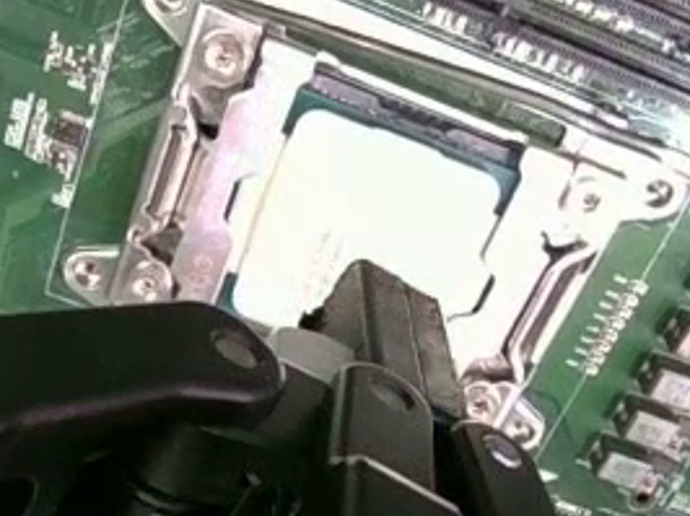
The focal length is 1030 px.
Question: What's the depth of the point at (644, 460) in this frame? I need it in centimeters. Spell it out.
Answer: twenty-one centimetres

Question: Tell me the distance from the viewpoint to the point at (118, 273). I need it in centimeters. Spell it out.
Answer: twenty centimetres

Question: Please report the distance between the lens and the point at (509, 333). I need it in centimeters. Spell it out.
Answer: twenty centimetres

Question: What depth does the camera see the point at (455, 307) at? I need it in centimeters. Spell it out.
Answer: twenty centimetres

